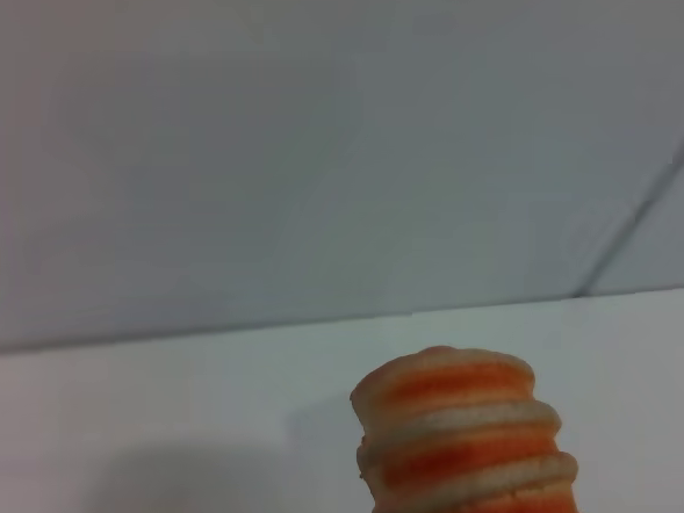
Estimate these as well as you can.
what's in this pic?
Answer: A ridged object sticks up from the bottom edge in front of a pale surface and a grey one behind it.
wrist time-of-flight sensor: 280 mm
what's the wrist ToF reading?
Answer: The wrist time-of-flight sensor reads 280 mm.
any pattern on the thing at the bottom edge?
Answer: It has raised pale ridges alternating with orange-red bands.
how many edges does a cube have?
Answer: 12 edges
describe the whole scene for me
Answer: The view is mostly plain, with a grey surface across the top and a whiter one below it, meeting along a dark line. A slanted dark line runs across the grey part on the right. A banded, rounded object comes in from the bottom, and there's a soft shadow at lower left.
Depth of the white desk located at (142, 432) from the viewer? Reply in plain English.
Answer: 31.9 centimeters.
